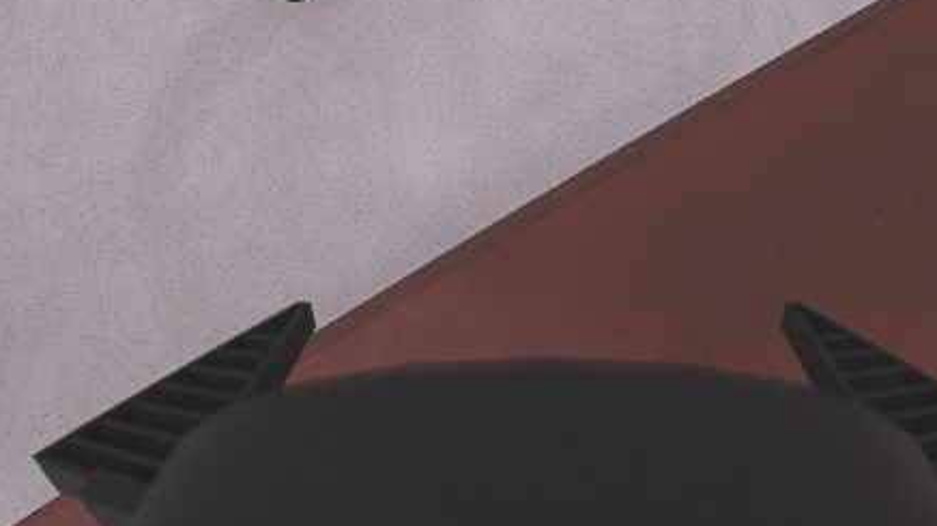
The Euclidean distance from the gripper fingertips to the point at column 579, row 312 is 54 millimetres.
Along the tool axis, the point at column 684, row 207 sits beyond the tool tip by 54 millimetres.
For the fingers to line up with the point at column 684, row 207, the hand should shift 38 millimetres to the right.
